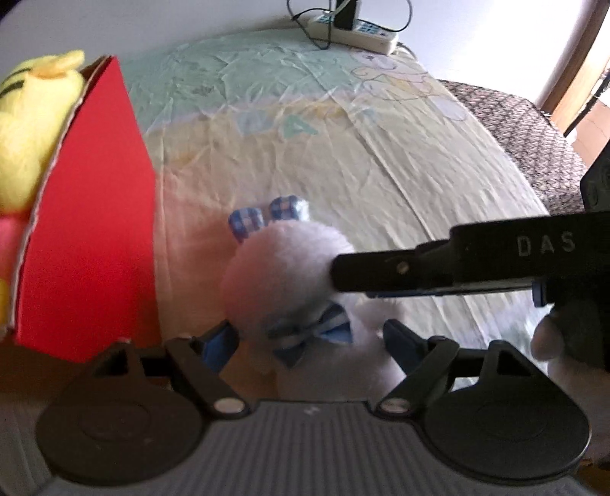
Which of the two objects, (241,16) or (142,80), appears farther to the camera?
(241,16)

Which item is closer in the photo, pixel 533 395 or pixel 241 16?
pixel 533 395

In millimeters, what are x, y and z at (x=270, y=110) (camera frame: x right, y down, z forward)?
(-49, -162, 286)

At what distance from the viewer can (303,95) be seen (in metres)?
0.306

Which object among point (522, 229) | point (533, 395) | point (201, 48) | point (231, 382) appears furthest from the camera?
point (201, 48)

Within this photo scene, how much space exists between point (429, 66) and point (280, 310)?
0.791m

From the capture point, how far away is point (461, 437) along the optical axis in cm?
4.5

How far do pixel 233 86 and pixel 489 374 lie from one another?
1.258 ft

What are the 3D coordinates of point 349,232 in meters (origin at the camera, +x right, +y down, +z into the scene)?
(0.027, -0.018, 0.220)

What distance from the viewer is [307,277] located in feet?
0.399

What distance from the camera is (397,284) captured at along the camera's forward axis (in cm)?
11.8

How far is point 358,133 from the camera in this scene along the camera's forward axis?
27.9 cm

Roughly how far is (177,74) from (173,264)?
32.4cm

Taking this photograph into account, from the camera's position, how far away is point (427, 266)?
0.111 m

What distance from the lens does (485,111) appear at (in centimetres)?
59.5

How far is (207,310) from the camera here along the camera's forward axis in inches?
7.12

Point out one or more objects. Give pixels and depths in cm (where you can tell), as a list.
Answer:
- bed sheet (305, 145): 26.3 cm
- white plush bunny (278, 271): 12.2 cm
- yellow plush toy (30, 126)
- white power strip (354, 30): 37.7 cm
- dark patterned blanket (534, 130): 61.7 cm
- red box (91, 229): 10.2 cm

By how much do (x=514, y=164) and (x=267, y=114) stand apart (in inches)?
12.54
